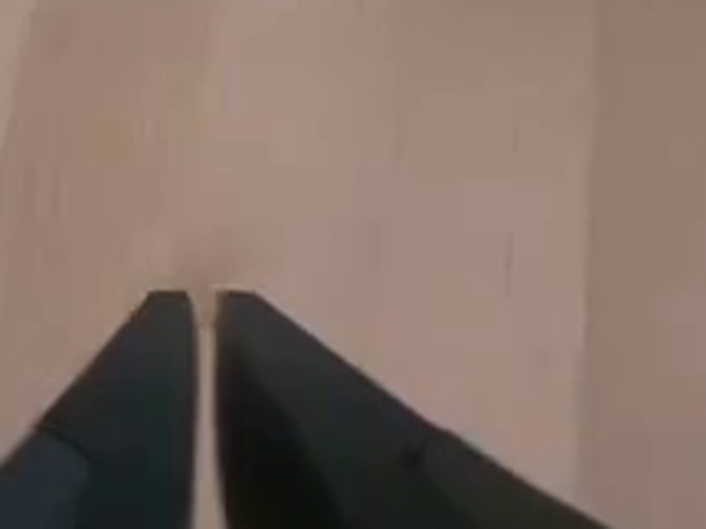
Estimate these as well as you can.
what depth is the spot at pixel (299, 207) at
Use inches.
10.3 inches
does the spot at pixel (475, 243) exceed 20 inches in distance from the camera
nope
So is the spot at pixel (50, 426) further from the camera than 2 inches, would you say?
yep
